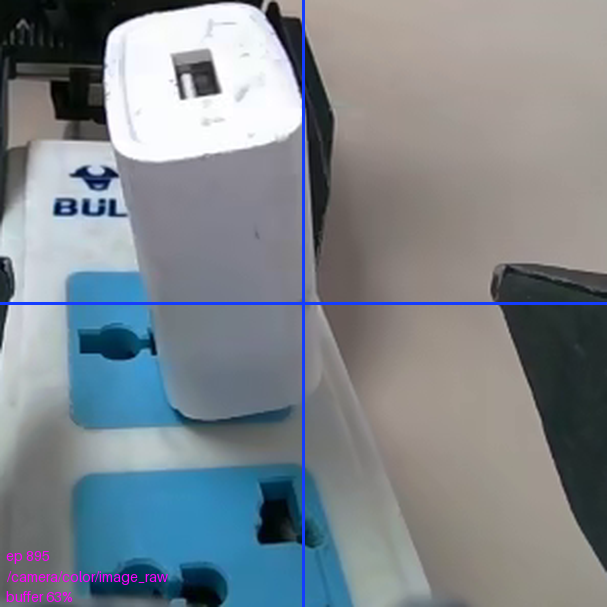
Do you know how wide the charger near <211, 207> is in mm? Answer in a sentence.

The width across the charger near <211, 207> works out to 23 millimetres.

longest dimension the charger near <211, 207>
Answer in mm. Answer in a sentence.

Measured end to end, the charger near <211, 207> is approximately 60 millimetres.

